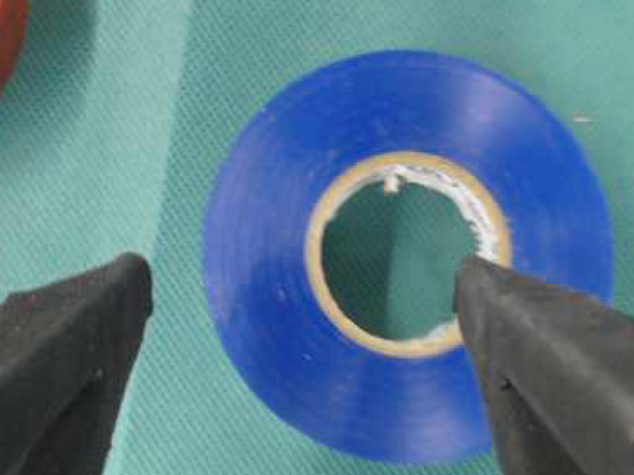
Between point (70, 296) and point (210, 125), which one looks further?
point (210, 125)

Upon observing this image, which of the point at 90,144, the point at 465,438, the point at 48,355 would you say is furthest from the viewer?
the point at 90,144

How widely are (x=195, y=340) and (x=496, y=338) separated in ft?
0.298

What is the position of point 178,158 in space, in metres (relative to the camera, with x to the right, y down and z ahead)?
(-0.027, -0.016, 0.215)

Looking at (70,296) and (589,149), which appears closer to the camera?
(70,296)

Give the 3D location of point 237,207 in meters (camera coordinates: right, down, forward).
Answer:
(-0.014, -0.005, 0.195)

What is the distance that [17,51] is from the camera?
0.215 m

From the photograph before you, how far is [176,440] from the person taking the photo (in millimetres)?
210

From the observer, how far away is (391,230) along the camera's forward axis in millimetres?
214

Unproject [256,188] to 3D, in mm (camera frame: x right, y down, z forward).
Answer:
(-11, -9, 195)

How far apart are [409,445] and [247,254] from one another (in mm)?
44

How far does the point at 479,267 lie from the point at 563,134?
0.205ft

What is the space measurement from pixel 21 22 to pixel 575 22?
10.9cm

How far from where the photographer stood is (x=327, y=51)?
0.217 meters

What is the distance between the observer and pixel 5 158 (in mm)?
214

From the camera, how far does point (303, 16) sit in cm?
21.8

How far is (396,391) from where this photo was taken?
0.193 metres

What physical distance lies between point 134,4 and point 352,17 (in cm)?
4.3

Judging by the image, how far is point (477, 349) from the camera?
143mm

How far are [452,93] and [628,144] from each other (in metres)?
0.043

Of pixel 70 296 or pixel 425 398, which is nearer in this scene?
pixel 70 296

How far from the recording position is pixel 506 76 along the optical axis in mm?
218

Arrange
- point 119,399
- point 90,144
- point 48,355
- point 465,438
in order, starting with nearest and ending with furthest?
point 48,355, point 119,399, point 465,438, point 90,144
